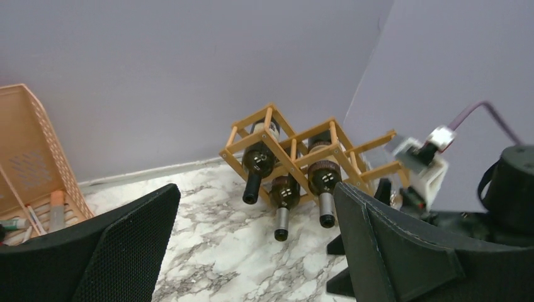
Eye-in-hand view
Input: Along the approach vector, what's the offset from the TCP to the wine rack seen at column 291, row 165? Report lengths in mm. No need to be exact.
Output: 283 mm
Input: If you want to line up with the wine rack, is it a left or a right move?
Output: right
